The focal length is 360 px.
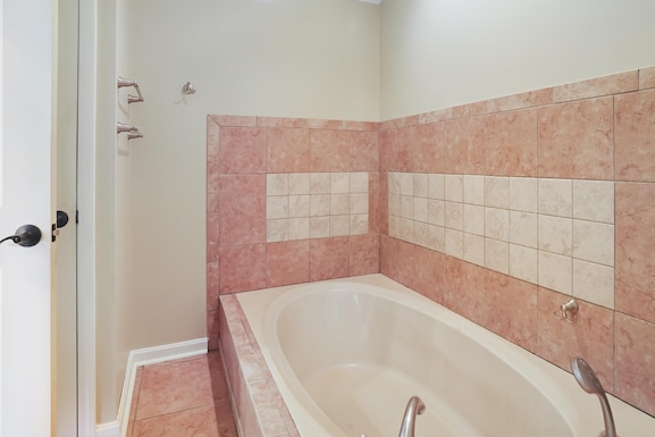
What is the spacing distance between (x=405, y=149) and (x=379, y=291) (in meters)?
0.93

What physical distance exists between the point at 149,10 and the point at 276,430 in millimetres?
2257

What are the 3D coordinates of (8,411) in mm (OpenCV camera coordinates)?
(-930, 563, 1090)

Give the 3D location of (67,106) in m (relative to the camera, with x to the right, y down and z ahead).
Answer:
(-0.99, -0.43, 1.40)

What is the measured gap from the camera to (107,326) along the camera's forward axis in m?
1.59

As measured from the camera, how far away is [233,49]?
7.46 ft

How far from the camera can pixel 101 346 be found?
157 cm

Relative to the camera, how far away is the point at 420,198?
7.27 feet

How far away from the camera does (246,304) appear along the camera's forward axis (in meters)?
2.19

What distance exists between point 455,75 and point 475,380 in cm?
152

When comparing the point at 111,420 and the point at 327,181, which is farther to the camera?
the point at 327,181

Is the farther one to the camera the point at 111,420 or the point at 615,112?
the point at 111,420

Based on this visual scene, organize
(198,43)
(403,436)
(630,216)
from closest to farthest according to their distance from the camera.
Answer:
1. (403,436)
2. (630,216)
3. (198,43)

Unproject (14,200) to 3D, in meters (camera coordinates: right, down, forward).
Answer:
(-0.90, -0.05, 1.06)

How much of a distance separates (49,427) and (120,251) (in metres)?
0.83

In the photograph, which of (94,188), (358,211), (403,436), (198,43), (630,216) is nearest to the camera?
(403,436)

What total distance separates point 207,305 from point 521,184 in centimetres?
195

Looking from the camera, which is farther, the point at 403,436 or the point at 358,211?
the point at 358,211

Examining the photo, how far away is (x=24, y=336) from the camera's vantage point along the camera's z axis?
1091mm

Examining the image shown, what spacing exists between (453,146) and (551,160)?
1.90 ft

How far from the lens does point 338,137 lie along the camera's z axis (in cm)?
254

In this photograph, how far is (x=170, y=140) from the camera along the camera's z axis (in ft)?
7.18

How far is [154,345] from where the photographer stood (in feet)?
7.45
